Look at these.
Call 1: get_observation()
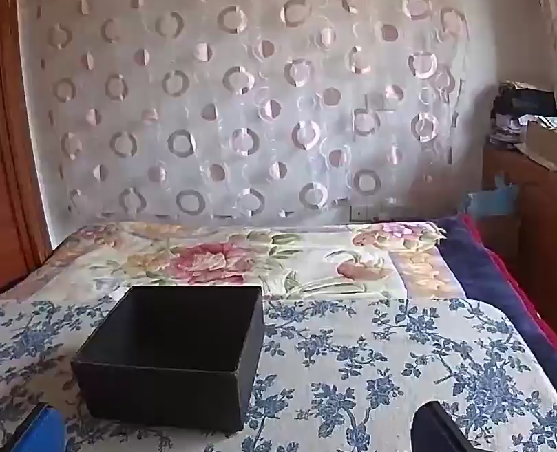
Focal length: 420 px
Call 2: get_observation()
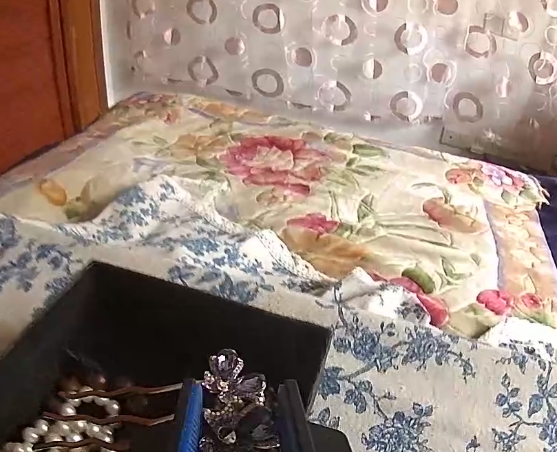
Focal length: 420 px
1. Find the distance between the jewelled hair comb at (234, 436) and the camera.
0.11 metres
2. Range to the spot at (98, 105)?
2.13 metres
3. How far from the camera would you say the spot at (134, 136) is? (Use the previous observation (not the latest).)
2.16 metres
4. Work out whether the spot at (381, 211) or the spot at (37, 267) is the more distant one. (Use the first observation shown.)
the spot at (381, 211)
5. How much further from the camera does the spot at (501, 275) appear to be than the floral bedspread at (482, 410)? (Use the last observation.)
0.57 metres
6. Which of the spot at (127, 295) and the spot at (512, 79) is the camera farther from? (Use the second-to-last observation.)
the spot at (512, 79)
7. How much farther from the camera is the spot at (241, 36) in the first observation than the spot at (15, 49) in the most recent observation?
1.08 metres
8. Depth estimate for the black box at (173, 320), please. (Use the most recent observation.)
0.20 metres
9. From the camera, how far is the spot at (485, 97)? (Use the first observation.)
2.03 metres
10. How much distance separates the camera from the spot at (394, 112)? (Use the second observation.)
1.90 metres
